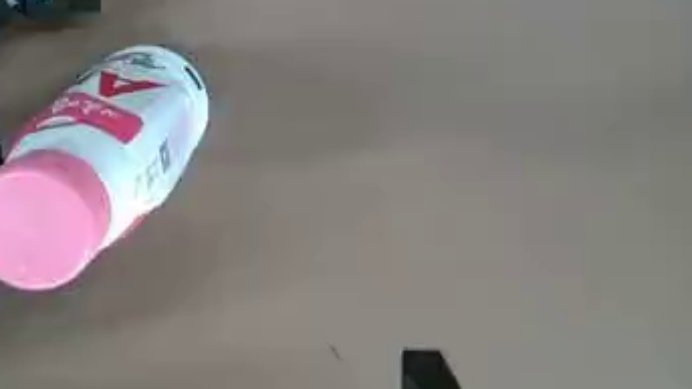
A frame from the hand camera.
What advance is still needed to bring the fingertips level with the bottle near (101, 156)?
Around 9.1 centimetres
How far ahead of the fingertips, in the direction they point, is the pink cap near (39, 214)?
Around 6.6 centimetres
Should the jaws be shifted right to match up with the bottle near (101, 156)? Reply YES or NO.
NO
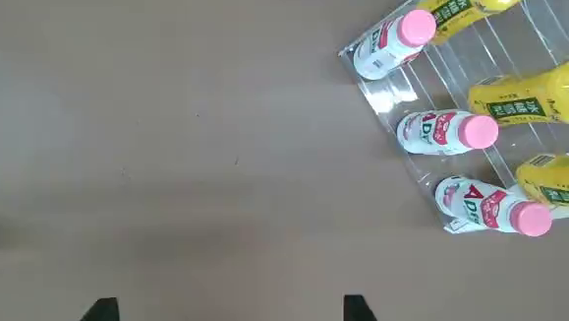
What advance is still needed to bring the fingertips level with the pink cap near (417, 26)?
Around 28.4 centimetres
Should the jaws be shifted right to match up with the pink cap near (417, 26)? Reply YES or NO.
YES
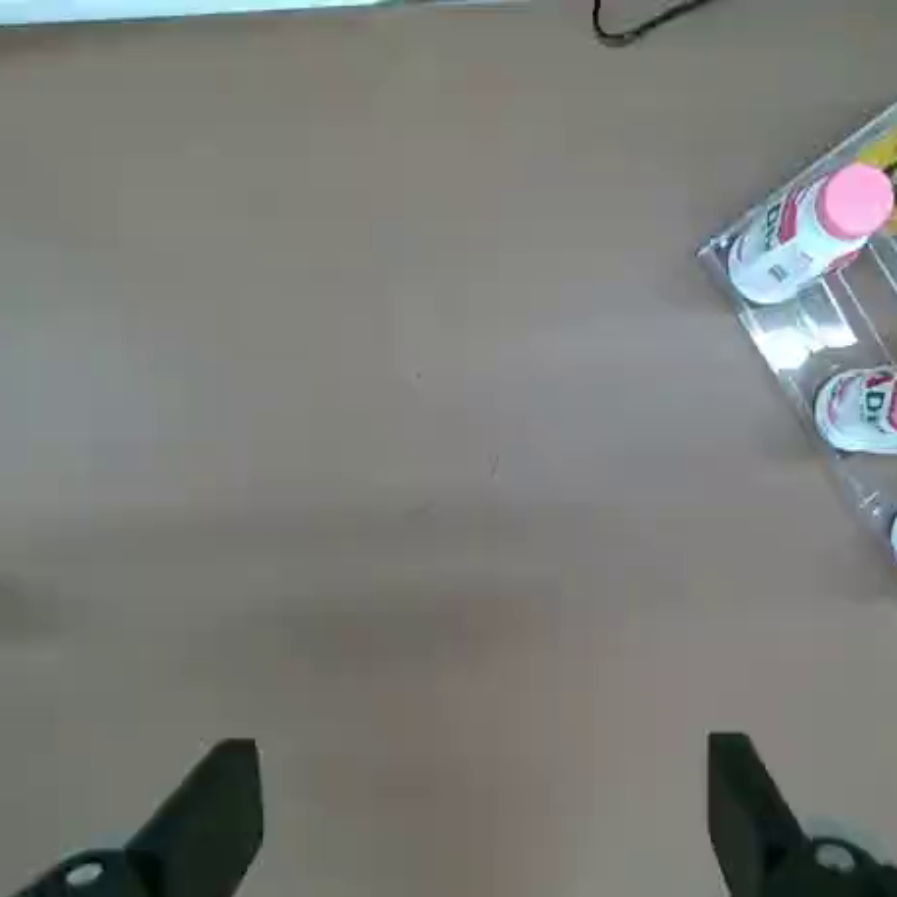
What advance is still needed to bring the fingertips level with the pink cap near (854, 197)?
Around 28.4 centimetres
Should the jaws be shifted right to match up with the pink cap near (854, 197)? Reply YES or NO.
YES
